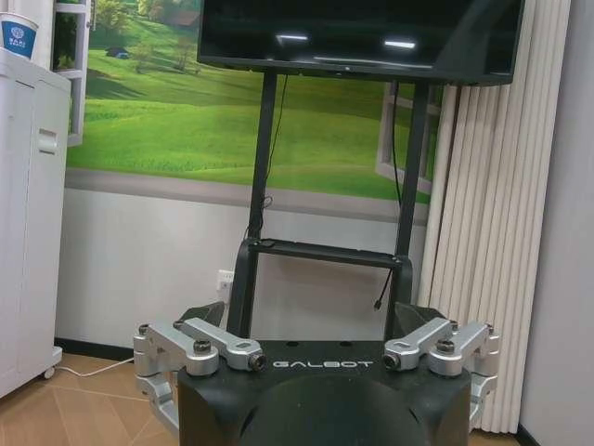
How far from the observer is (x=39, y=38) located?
1311 millimetres

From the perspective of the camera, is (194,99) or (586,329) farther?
(194,99)

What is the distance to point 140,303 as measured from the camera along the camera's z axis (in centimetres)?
147.4

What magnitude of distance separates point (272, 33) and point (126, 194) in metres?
0.83

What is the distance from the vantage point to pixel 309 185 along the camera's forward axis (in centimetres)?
137.9

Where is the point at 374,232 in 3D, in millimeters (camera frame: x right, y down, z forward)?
(310, 24, 1374)

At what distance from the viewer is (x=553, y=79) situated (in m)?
1.15

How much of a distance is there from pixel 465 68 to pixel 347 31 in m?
0.37

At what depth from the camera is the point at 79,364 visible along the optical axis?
1.42 meters

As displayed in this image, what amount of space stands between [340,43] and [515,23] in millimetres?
503

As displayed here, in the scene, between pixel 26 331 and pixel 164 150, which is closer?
pixel 26 331

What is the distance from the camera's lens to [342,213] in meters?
1.38

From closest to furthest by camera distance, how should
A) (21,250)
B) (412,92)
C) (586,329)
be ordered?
1. (586,329)
2. (21,250)
3. (412,92)

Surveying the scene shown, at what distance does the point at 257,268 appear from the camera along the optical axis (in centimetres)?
142.2

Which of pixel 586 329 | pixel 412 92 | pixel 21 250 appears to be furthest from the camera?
pixel 412 92

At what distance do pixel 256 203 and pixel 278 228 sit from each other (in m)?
0.17

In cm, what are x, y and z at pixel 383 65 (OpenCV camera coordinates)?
(27.5, -48.7, 109.0)

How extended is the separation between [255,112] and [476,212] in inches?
33.91

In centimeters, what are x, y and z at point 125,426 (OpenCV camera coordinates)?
(-51.3, 61.6, 110.6)

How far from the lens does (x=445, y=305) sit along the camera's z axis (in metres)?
1.22

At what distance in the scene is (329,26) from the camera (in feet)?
3.60

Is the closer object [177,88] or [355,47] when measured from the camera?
[355,47]

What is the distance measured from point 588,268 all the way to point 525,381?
465mm
